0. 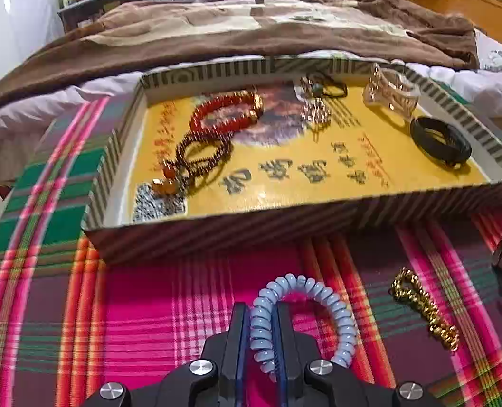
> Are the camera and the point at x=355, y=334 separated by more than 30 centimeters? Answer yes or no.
No
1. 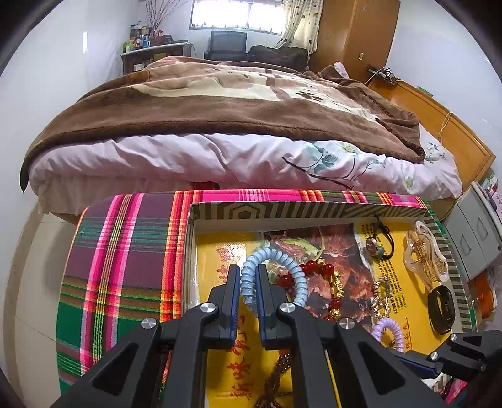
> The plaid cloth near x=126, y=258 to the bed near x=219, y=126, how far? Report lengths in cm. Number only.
33.8
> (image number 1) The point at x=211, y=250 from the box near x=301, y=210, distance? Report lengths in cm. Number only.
8.7
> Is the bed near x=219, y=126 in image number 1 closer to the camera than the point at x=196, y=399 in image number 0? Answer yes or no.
No
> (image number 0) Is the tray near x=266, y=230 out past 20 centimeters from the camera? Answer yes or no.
No
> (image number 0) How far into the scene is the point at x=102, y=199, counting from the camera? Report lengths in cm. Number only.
16.7
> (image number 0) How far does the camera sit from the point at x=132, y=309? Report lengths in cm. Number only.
13.9
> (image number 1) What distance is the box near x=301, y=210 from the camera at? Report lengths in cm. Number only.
17.0
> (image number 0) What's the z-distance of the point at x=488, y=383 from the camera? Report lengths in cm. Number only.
9.4
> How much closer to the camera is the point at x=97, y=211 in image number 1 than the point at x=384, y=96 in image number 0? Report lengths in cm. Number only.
9.2
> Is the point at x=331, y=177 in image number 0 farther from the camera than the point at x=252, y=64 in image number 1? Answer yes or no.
No
